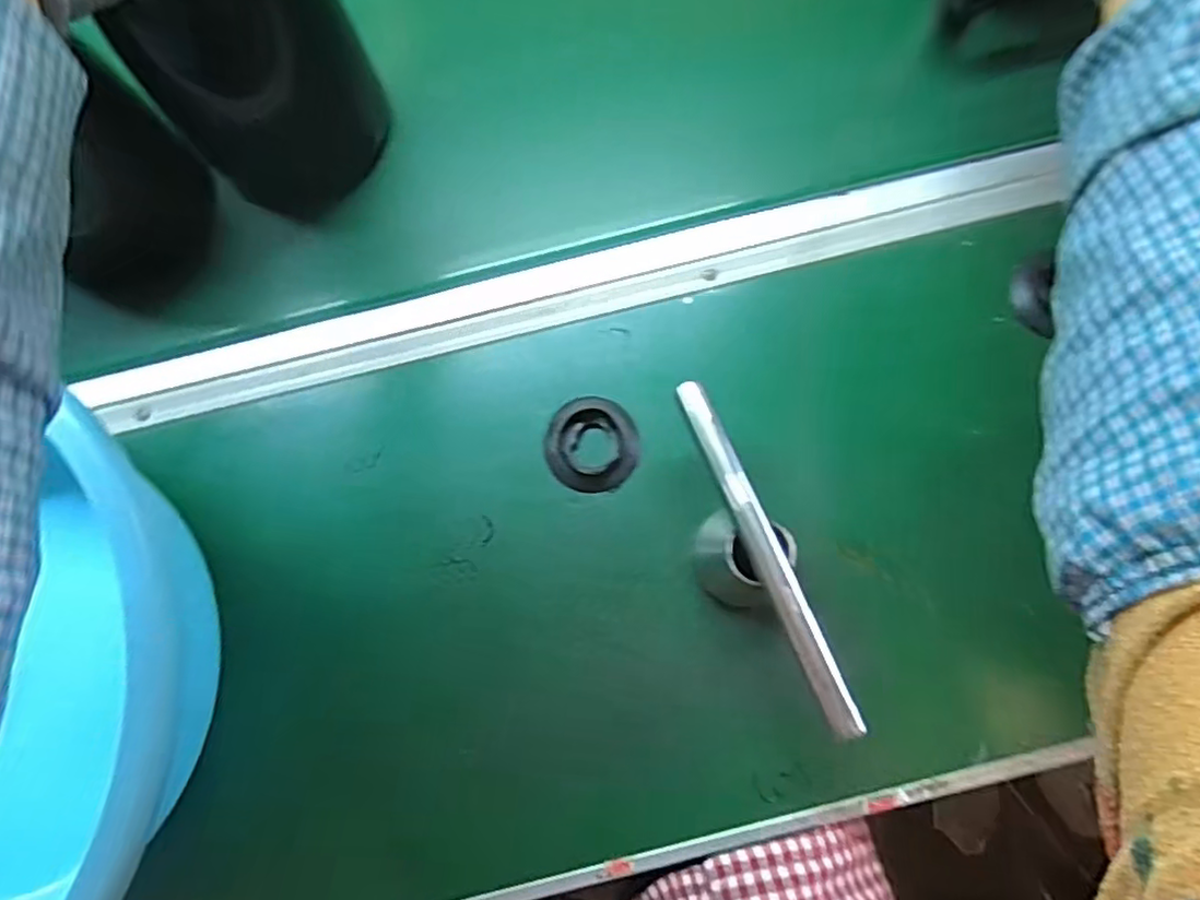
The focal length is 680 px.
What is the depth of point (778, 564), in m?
0.35
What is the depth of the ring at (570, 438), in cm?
43.2
